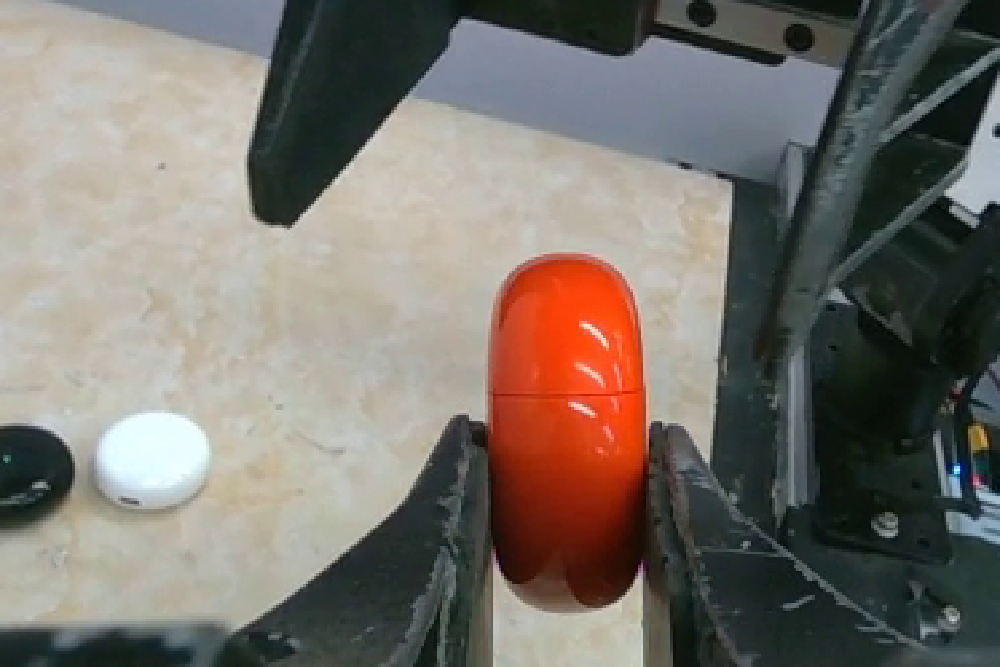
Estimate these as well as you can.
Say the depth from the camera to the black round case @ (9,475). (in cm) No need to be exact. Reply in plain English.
Relative to the camera, the black round case @ (9,475) sits at a depth of 42 cm.
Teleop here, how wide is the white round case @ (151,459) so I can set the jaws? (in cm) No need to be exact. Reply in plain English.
The real-world width of the white round case @ (151,459) is close to 5 cm.
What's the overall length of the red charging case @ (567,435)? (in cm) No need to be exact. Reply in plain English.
The length of the red charging case @ (567,435) is about 4 cm.
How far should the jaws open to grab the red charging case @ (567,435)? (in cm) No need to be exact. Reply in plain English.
The red charging case @ (567,435) has a width of 2 cm.
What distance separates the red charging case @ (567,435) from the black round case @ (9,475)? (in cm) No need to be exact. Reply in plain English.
The 3D distance between the red charging case @ (567,435) and the black round case @ (9,475) comes to 38 cm.
